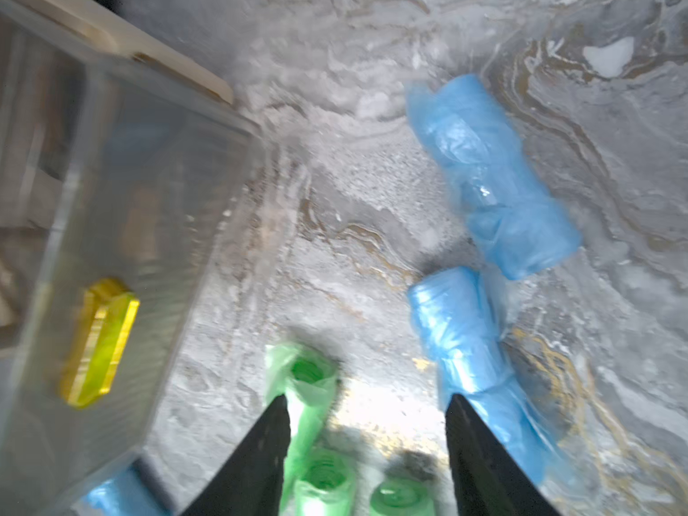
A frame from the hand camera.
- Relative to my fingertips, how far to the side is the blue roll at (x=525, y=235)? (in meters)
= right by 0.071
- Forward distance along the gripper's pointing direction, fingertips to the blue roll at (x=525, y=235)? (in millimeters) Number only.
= 63
